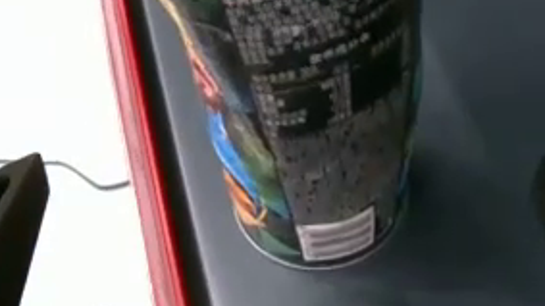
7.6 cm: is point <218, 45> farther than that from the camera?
yes
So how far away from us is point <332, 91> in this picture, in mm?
approximately 133 mm
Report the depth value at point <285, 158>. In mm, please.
approximately 155 mm
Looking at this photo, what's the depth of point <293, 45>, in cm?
approximately 11.8 cm
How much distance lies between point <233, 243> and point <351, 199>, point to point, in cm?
approximately 7.6 cm
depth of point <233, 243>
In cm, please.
approximately 24.2 cm
